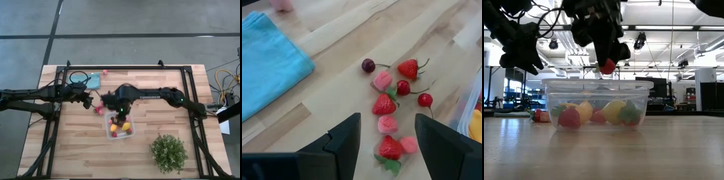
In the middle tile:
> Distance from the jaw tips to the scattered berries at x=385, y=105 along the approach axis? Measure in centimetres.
11.9 cm
